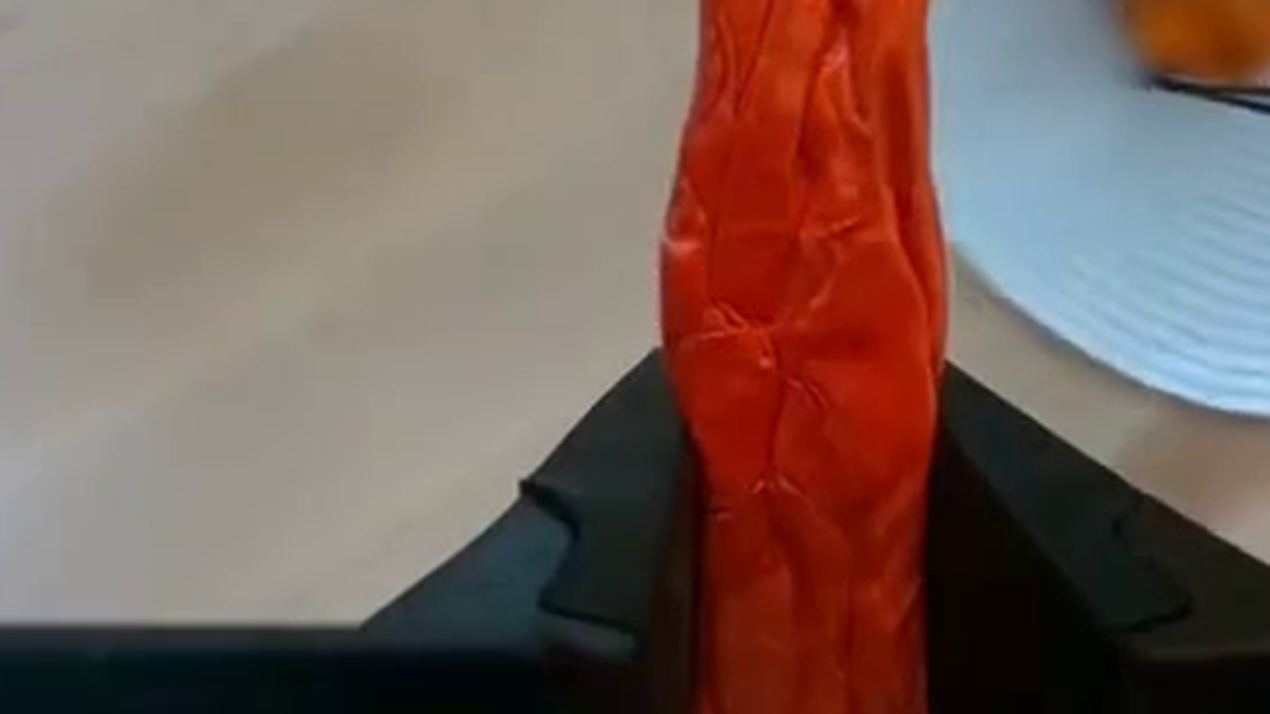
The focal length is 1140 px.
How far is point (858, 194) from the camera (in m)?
0.078
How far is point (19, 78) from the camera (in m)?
0.192
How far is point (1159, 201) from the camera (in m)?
0.278
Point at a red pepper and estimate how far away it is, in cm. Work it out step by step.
Location: (799, 229)
Opposite edges: (674, 197), (933, 200)
Apparent span = √((933 − 674)² + (200 − 197)²) = 259 px
True span ≈ 1.8 cm
Depth = focal length × true span ÷ apparent span = 1140 × 1.8 ÷ 259 = 7.9 cm
